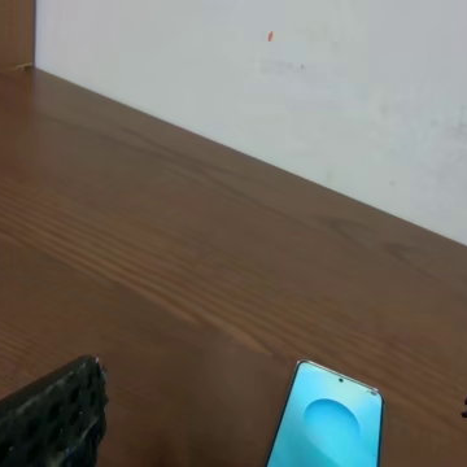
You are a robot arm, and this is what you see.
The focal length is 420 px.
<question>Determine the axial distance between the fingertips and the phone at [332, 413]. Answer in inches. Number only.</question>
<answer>5.3</answer>
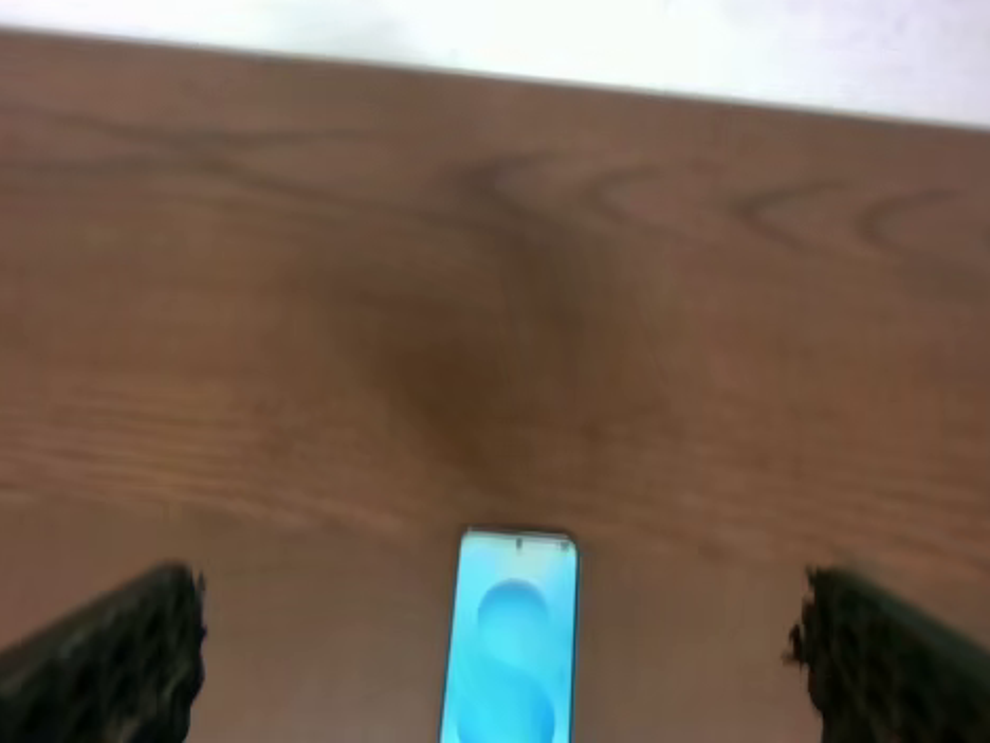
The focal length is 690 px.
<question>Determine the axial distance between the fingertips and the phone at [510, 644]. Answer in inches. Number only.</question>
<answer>7.7</answer>
